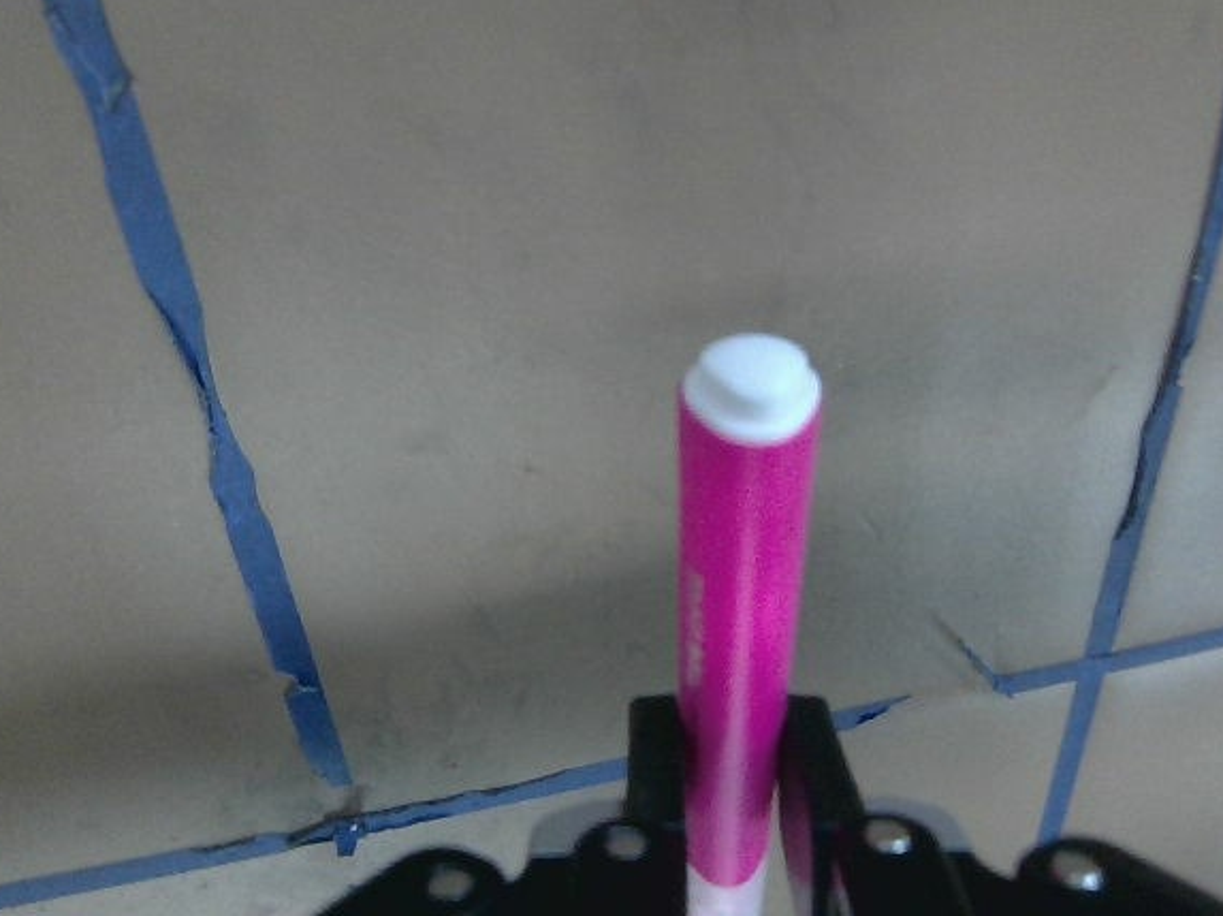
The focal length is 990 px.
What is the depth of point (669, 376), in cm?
23.3
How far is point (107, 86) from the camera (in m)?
0.18
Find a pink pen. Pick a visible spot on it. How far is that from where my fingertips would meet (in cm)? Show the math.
Where the fingertips would meet: at (729, 768), depth: about 16.0 cm
Pink pen: at (752, 391), depth: about 9.5 cm
Forward = object depth - fingertip depth = 9.5 - 16.0 = -6.5 cm
Right of the fingertips: about -0.2 cm
Down from the fingertips: about -6.1 cm
Distance = sqrt(forward^2 + right^2 + down^2) = sqrt((-6.5)^2 + (-0.2)^2 + (-6.1)^2) = 8.9 cm
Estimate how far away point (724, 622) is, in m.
0.12
